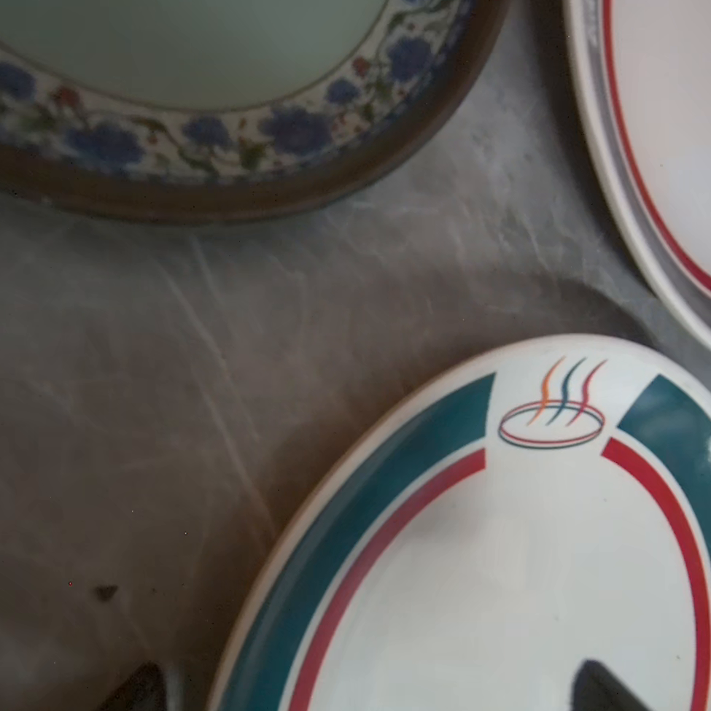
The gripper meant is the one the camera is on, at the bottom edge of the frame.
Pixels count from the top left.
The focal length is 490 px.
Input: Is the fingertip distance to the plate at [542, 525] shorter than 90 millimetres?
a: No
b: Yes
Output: b
